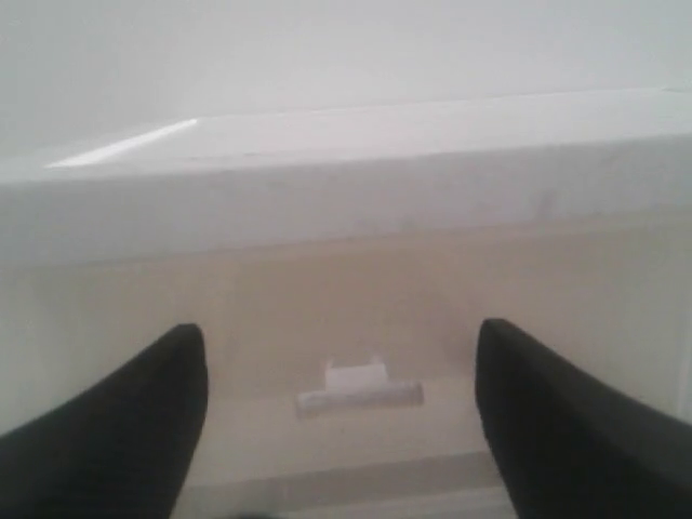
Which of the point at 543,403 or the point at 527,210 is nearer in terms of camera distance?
the point at 543,403

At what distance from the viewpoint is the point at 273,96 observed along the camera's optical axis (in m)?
0.345

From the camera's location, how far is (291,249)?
0.376 feet

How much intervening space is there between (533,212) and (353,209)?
41 millimetres

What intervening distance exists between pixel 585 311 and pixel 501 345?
0.049 metres

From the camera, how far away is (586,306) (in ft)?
0.464

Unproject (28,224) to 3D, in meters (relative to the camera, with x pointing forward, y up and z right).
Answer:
(0.105, 0.002, -0.061)

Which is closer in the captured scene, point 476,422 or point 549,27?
point 476,422

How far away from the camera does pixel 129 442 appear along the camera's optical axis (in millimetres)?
82

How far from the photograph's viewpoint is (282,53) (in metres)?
0.339

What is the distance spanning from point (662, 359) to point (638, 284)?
2.6 cm

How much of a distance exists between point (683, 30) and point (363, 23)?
0.216 meters

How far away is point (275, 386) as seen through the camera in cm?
14.1

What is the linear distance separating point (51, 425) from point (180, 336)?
0.034 meters

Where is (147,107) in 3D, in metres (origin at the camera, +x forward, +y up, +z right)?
(0.340, 0.081, -0.125)

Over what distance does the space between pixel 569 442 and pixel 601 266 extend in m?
0.069

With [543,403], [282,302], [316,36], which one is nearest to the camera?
[543,403]

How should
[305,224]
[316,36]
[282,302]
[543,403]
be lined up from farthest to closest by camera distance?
[316,36] → [282,302] → [305,224] → [543,403]

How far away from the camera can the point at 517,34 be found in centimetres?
34.6

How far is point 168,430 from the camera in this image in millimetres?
98

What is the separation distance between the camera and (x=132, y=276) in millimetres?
127

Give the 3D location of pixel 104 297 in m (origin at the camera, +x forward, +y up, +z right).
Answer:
(0.129, -0.015, -0.058)

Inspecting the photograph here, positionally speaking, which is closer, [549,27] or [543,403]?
[543,403]
